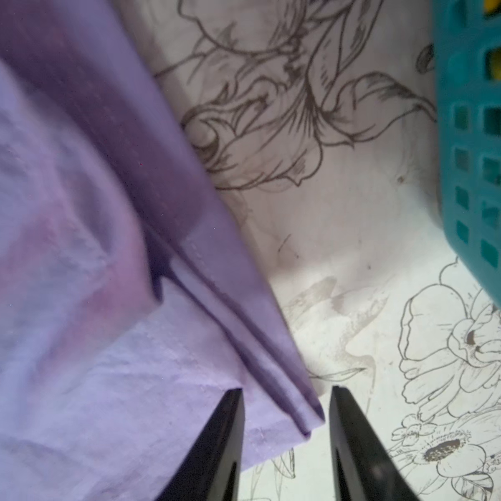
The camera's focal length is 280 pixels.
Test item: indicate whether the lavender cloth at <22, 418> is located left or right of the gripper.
left
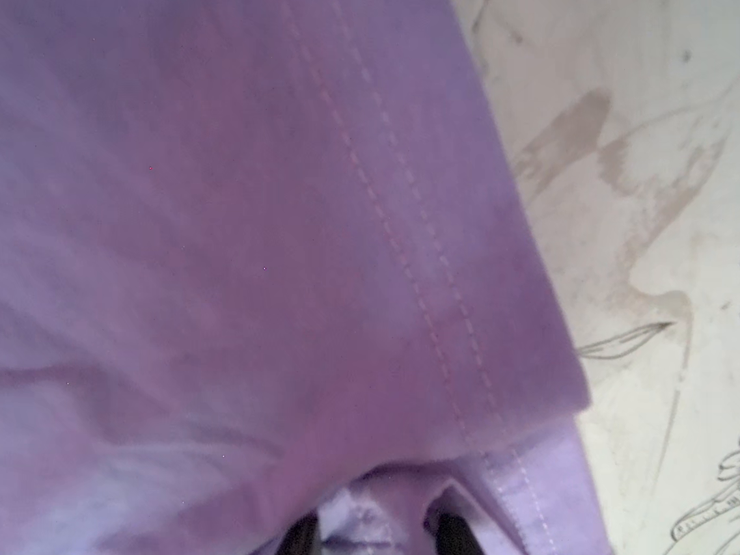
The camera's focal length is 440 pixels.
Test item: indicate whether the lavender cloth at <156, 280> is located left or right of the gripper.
left
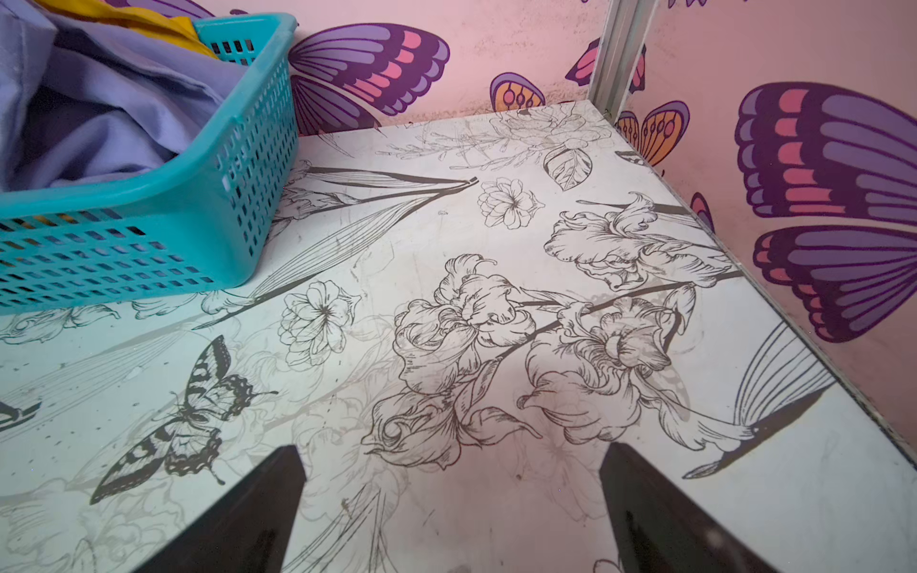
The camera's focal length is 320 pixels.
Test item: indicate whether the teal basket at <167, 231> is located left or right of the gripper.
left
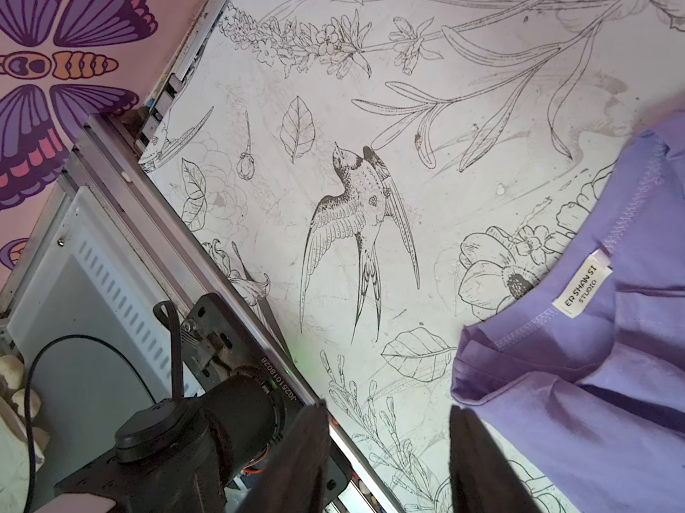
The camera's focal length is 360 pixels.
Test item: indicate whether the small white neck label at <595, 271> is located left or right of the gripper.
right
